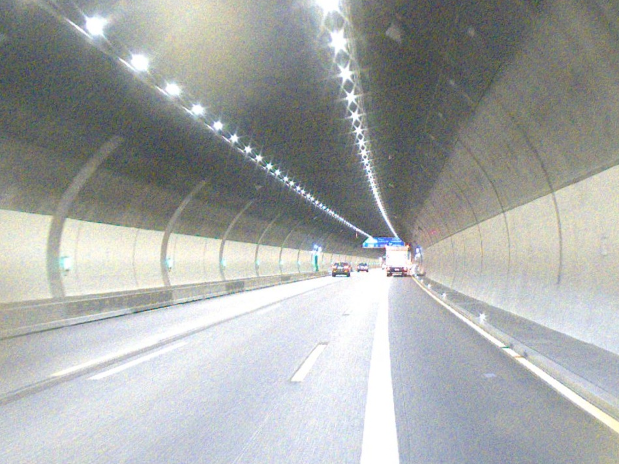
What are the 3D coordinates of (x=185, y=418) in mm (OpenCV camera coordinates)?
(-1221, 1770, 10578)

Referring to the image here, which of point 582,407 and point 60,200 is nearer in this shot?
point 582,407

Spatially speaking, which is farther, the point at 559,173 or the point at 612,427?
the point at 559,173

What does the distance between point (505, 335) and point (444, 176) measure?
2497 centimetres

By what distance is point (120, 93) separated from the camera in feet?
120

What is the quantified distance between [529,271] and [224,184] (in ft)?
132

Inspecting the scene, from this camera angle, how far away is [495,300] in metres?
35.5

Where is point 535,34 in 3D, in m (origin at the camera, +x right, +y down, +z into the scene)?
(3.78, -3.16, 17.45)

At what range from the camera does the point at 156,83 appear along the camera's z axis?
122ft

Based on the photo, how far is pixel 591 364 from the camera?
584 inches

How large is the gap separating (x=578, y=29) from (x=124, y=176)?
33.1 meters

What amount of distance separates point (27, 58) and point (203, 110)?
16148mm

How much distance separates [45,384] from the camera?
13591mm

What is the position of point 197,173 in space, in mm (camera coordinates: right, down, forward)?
(-5974, -3043, 57905)

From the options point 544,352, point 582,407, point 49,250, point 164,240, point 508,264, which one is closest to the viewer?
point 582,407

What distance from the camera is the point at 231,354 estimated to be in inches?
692

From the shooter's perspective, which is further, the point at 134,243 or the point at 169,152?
the point at 134,243

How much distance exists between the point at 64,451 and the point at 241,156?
5265 cm

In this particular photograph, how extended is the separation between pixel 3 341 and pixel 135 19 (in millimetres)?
11574

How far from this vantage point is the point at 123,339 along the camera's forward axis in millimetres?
21375

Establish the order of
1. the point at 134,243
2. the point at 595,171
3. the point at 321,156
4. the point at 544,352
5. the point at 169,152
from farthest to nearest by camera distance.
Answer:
1. the point at 321,156
2. the point at 134,243
3. the point at 169,152
4. the point at 595,171
5. the point at 544,352

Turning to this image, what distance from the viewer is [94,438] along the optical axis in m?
9.43

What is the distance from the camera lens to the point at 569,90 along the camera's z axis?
18189 millimetres
